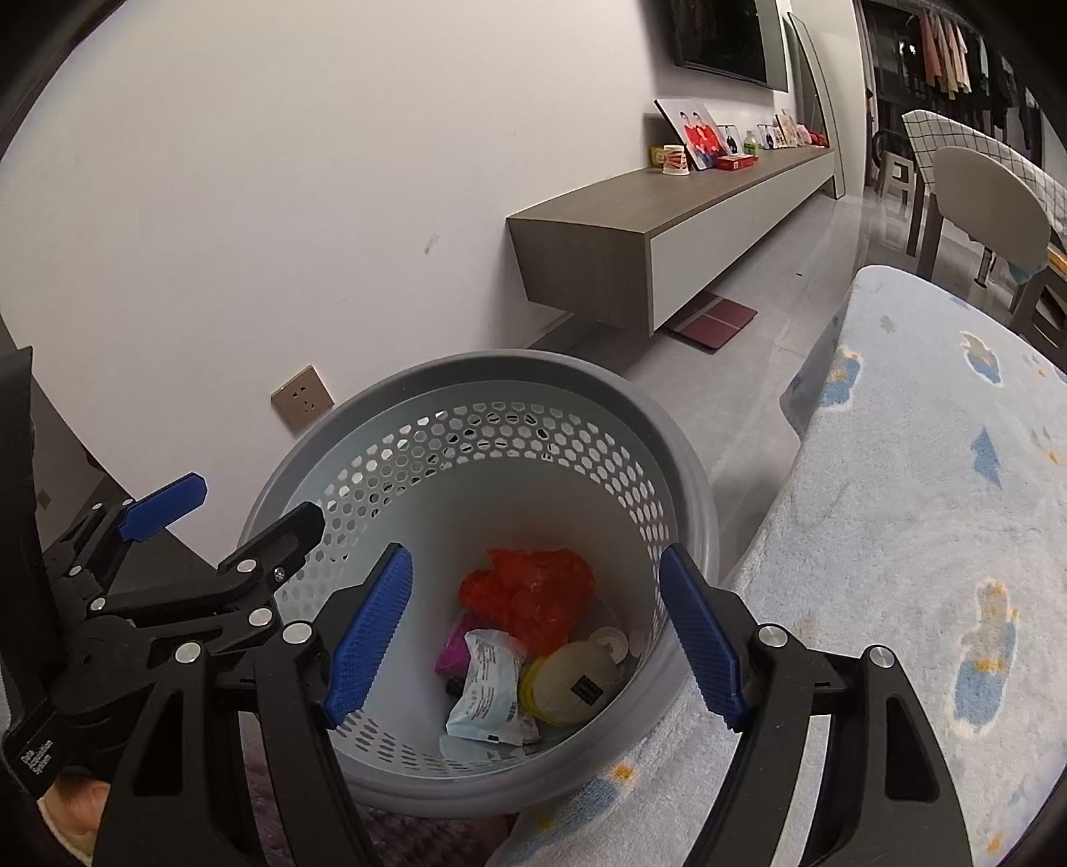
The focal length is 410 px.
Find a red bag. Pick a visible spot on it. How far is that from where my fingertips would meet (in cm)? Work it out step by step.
Where the fingertips would meet: pixel (539, 568), depth ~ 12.9 cm
Red bag: pixel (535, 594), depth ~ 33.1 cm
Ahead = object depth - fingertip depth = 33.1 - 12.9 = 20.2 cm
Right of the fingertips ~ -0.2 cm
Down from the fingertips ~ 8.0 cm
Straight-line distance = sqrt(ahead**2 + right**2 + down**2) = sqrt(20.2**2 + (-0.2)**2 + 8.0**2) = 21.7 cm
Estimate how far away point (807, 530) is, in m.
0.163
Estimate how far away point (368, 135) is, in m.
0.464
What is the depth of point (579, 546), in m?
0.331
